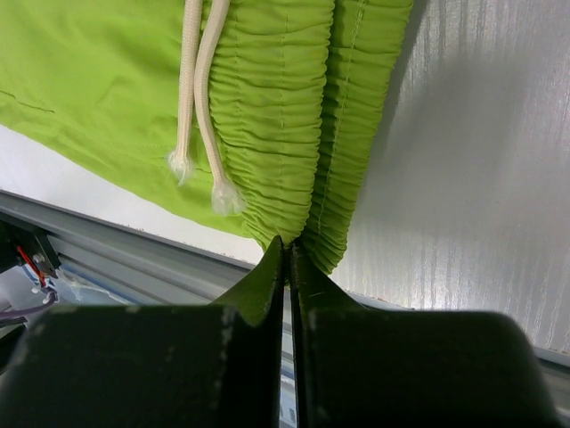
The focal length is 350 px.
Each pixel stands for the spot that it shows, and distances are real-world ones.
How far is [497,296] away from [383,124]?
8.0 cm

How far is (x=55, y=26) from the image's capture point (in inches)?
7.35

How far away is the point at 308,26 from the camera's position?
0.370ft

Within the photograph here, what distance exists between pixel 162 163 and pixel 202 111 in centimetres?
5.5

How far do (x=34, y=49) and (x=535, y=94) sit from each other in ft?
0.858

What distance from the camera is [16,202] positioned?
0.399 meters

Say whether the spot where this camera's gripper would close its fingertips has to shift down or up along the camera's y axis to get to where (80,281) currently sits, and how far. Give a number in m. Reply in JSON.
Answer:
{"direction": "down", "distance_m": 0.050}

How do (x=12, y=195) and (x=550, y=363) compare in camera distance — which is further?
(x=12, y=195)

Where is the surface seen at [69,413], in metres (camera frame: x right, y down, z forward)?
(-0.018, 0.016, 0.029)

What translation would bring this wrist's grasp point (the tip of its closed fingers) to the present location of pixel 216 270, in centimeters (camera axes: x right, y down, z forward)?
(-4.8, 2.0, 9.0)

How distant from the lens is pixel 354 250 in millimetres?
162

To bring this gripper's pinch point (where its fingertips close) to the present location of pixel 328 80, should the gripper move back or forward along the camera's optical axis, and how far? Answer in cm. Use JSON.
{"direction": "back", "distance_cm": 2.7}

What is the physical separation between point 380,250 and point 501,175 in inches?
2.26

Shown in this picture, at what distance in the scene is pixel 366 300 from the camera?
17.2 cm

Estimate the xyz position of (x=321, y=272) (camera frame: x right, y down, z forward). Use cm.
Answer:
(1.0, 1.8, 11.2)

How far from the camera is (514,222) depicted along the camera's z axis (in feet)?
0.386

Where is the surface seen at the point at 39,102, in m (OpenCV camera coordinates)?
(-0.177, -0.081, 0.245)

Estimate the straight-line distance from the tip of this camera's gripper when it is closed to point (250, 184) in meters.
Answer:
0.035

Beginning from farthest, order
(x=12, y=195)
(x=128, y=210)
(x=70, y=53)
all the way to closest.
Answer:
1. (x=12, y=195)
2. (x=128, y=210)
3. (x=70, y=53)

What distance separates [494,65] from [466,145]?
0.082ft

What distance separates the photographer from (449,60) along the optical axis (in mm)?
103

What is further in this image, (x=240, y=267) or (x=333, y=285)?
(x=240, y=267)

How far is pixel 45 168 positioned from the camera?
0.308 meters

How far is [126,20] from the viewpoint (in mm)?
159

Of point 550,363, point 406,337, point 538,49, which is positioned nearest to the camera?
point 406,337

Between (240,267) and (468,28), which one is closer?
(468,28)

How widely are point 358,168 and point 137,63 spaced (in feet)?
0.401
